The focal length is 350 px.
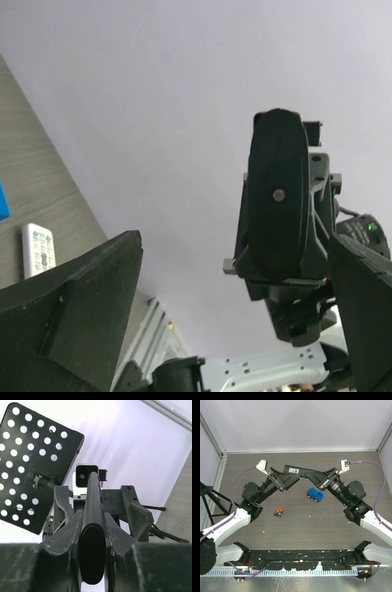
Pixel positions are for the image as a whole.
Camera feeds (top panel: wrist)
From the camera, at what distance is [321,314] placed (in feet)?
1.16

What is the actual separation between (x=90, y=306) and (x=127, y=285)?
0.104 feet

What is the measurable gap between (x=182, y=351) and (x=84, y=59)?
68.1 centimetres

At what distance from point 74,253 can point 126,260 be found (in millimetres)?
565

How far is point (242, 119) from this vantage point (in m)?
0.74

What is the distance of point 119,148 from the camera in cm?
77.1

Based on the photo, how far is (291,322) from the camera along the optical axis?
1.118 ft

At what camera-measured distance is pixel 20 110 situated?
0.71m

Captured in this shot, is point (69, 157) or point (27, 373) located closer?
point (27, 373)

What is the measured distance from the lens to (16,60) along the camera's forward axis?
2.496ft

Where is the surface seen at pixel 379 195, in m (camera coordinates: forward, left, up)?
(0.735, -0.408, 0.001)

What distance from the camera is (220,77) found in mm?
724

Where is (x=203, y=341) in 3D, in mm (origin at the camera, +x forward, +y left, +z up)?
(845, -21, -349)

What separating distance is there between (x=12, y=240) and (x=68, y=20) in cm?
46.0

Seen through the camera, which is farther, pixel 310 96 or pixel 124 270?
pixel 310 96

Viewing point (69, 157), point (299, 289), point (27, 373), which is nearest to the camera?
point (27, 373)

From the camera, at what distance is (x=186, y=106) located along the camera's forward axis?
74.3 centimetres
